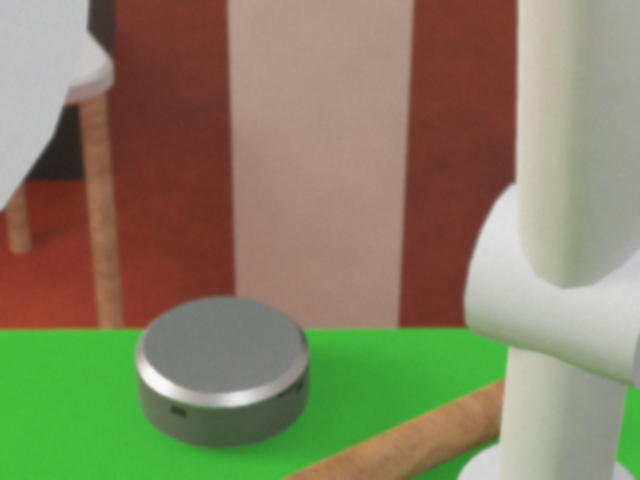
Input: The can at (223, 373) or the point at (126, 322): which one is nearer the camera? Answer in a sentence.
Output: Of the can at (223, 373) and the point at (126, 322), the one in front from the camera's view is the can at (223, 373).
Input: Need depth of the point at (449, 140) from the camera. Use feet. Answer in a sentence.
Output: The photo places the point at (449, 140) at a depth of 7.8ft.
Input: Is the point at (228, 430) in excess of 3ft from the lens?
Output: No.
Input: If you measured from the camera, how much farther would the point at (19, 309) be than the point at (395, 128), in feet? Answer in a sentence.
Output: The distance from the camera to the point at (19, 309) exceeds that to the point at (395, 128) by 1.0ft.
